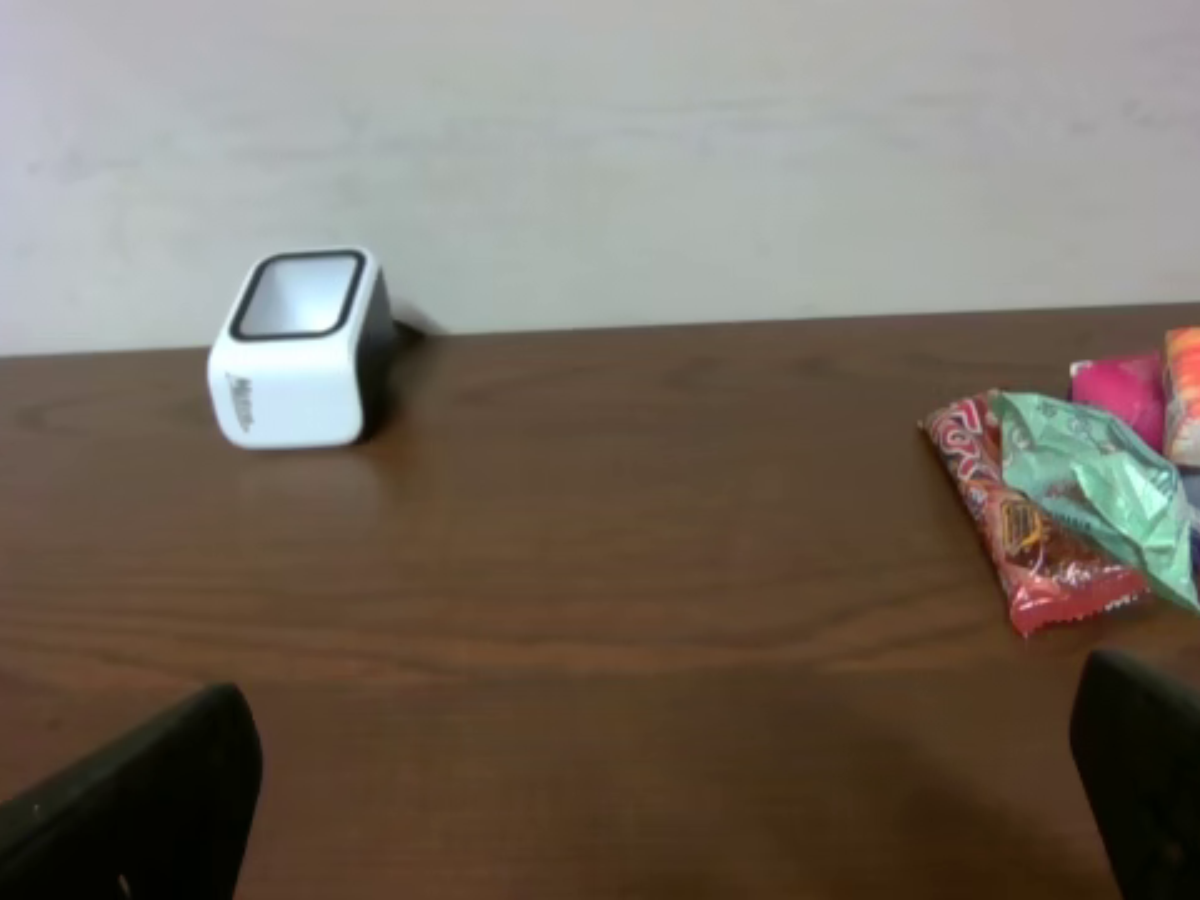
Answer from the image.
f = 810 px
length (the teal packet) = 10.7 centimeters
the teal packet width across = 4.8 centimeters
